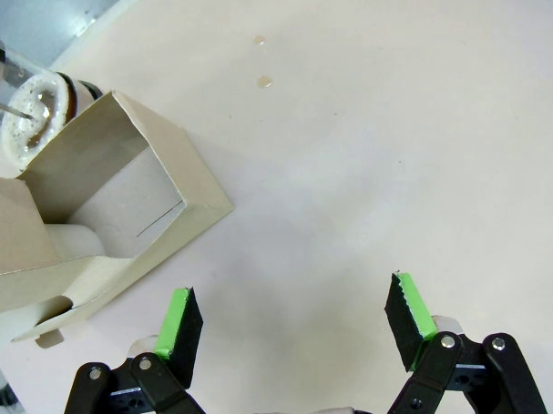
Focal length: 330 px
### Estimate depth: pixel <341, 25>.
It's about 24.6 centimetres away.

### how far away is pixel <537, 65> from pixel <310, 351>
About 32.7 centimetres apart.

### Guess how far pixel <537, 65> is from the lens.
About 21.8 centimetres from the camera.

### Estimate how far from the lens pixel <439, 66> is.
23.2 centimetres or so.

### what is distance of pixel <249, 368> to the camera
The camera is 24.1 centimetres from pixel <249, 368>.

### Need depth of pixel <440, 156> from the camera.
The depth is 23.0 centimetres.

### I need to know if pixel <429, 235> is closer than 37 centimetres to the camera. Reply YES or NO.
YES

### At what distance from the camera does pixel <310, 351> appear?
The depth is 23.5 centimetres.

